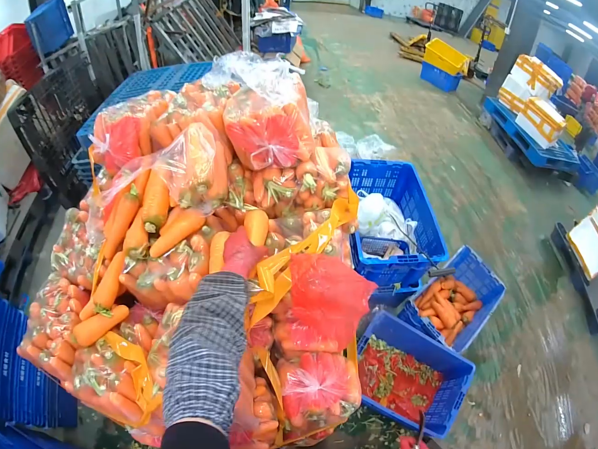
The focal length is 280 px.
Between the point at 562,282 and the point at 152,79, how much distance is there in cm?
416.8

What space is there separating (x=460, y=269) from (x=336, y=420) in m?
1.29

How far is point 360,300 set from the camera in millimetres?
675

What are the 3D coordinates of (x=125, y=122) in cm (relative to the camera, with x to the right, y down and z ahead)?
(-56.1, -33.3, 74.4)

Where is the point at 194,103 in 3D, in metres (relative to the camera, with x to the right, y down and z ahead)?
(-0.357, -0.413, 0.852)

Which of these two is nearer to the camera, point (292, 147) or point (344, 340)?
point (344, 340)

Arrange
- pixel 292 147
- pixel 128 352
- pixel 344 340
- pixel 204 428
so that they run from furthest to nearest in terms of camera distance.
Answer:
1. pixel 292 147
2. pixel 344 340
3. pixel 128 352
4. pixel 204 428

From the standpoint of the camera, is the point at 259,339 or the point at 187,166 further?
the point at 259,339

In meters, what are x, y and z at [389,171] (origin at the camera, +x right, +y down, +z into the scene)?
(0.479, -0.288, 1.436)

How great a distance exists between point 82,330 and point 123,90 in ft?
6.98

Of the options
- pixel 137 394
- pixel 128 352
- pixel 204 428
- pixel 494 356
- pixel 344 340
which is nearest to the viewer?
pixel 204 428

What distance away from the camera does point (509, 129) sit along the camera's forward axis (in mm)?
2650

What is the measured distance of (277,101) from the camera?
0.74m

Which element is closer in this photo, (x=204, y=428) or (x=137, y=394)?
(x=204, y=428)

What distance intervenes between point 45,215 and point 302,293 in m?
2.96

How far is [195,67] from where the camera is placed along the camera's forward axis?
6.732 feet

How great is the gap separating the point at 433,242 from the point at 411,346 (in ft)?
1.79

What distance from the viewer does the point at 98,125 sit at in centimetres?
74.3

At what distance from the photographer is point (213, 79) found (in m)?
0.85

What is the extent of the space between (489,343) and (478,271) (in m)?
0.53

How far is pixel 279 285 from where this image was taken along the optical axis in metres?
0.64

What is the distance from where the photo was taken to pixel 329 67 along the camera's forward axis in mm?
3915

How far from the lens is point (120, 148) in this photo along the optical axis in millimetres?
780
